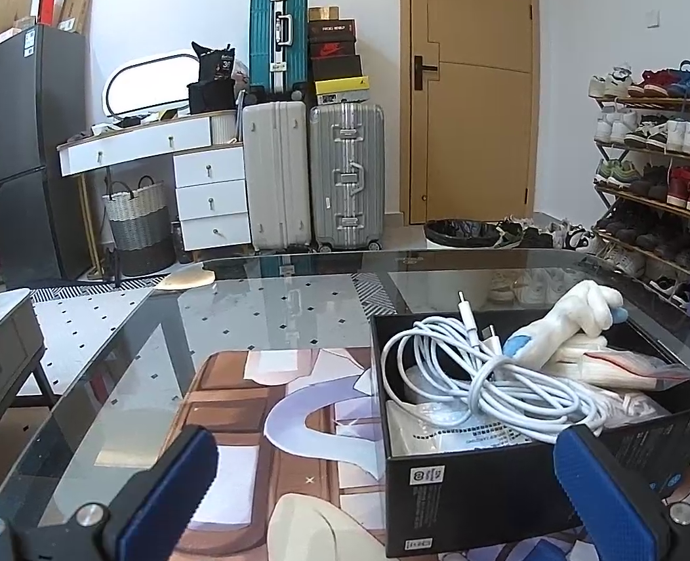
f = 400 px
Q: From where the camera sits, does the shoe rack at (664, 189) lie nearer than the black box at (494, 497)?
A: No.
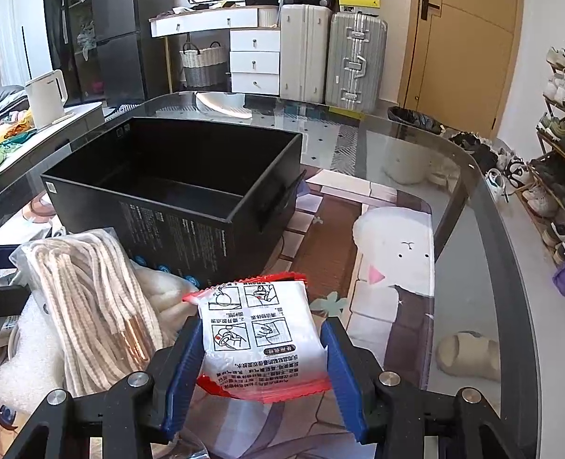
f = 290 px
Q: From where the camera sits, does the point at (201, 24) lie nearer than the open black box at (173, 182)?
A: No.
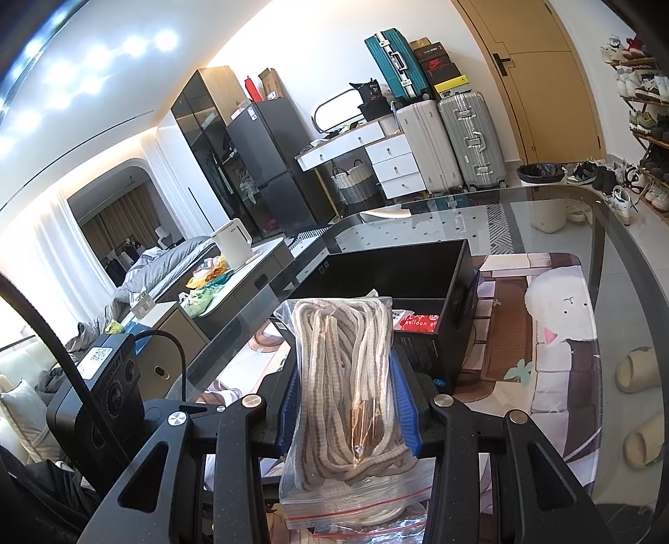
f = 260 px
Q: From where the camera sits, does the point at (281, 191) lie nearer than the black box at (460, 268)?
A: No.
